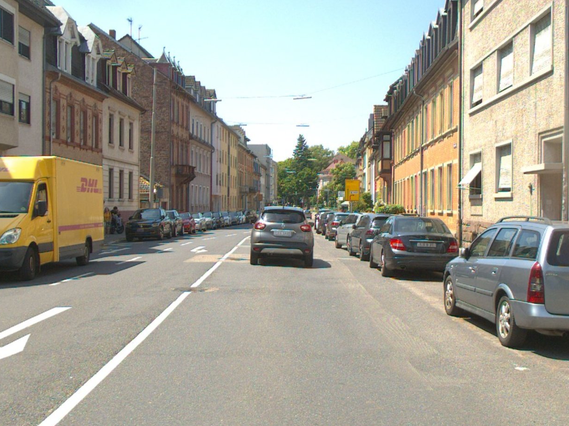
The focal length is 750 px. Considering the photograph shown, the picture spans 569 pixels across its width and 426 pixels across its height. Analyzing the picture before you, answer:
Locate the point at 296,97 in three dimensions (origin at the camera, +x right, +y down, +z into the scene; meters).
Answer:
(0.86, -7.75, 52.83)

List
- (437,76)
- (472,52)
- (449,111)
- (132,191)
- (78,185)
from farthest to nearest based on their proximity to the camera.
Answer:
(132,191)
(437,76)
(449,111)
(472,52)
(78,185)

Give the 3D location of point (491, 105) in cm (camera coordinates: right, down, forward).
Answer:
(685, -342, 2489)

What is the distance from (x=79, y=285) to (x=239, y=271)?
4.22 meters

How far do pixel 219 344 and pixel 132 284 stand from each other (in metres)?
6.70

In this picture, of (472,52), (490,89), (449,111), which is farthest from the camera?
(449,111)

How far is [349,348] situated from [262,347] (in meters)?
0.99

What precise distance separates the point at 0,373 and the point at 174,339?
2.19 meters

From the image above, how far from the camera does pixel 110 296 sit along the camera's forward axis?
1288 centimetres

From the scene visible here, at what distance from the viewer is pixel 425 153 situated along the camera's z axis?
38742mm

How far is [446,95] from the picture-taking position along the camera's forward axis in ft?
106

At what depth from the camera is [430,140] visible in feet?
121

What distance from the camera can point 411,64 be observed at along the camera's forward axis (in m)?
45.7

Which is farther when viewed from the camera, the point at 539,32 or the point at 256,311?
the point at 539,32

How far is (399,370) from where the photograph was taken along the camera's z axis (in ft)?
23.7

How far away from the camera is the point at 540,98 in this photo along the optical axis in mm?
19838

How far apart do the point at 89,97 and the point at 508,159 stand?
1036 inches

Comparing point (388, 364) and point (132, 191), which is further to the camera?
point (132, 191)

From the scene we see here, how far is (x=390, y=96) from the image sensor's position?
6573 cm

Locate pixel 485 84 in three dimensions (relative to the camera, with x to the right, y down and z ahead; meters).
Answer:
(6.86, -4.19, 25.69)

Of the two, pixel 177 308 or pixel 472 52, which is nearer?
pixel 177 308

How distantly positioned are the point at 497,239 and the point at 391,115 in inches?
2007

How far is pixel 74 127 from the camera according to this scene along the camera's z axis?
1555 inches
